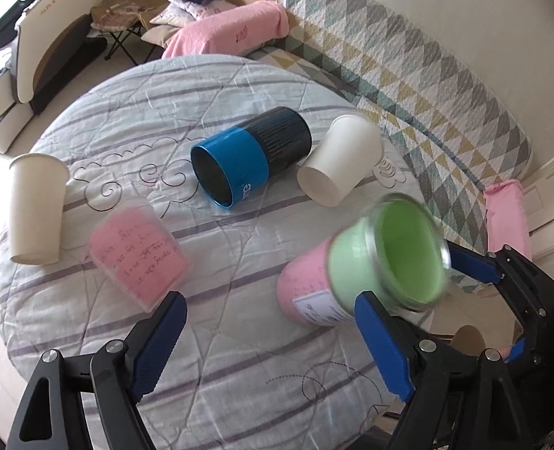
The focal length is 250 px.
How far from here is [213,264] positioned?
8.45 inches

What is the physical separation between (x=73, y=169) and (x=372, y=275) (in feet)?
0.967

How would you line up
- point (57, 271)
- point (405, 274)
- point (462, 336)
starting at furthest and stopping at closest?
point (462, 336), point (57, 271), point (405, 274)

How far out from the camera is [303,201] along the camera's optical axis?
26.5cm

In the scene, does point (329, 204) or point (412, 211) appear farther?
point (329, 204)

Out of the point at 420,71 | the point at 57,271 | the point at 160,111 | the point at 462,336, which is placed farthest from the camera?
the point at 420,71

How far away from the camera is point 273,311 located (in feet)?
0.698

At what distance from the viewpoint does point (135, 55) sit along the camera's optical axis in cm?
118.5

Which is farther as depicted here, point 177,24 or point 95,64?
point 95,64

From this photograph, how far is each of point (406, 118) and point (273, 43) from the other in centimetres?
73.9

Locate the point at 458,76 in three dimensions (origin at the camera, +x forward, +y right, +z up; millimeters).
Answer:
(791, 859, 694)

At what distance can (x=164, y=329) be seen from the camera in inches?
3.46

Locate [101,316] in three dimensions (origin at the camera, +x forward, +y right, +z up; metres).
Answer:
(0.166, -0.149, -0.078)

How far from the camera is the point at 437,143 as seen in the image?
1037 millimetres

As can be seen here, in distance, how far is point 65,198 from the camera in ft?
0.624

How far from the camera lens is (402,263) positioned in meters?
0.132

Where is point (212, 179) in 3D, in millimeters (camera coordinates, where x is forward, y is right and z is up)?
(229, -60, 43)

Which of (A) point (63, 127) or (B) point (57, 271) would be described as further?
(A) point (63, 127)

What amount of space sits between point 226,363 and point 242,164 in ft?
0.544

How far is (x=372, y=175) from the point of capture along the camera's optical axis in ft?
1.018

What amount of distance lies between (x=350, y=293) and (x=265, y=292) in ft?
0.348

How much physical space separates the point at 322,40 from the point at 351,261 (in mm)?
1207

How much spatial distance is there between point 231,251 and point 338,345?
13.5 cm
